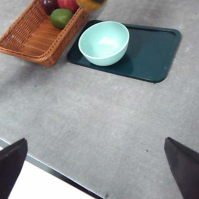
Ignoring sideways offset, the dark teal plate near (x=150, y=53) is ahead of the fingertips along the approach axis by 35.8 centimeters.
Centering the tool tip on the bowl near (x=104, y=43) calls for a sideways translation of 2.2 centimeters to the right.
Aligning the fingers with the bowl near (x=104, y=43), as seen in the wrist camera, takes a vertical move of 3.2 centimeters up.
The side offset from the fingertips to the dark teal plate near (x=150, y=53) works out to 13.3 centimeters to the right.
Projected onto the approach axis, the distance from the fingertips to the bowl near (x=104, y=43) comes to 40.8 centimeters.
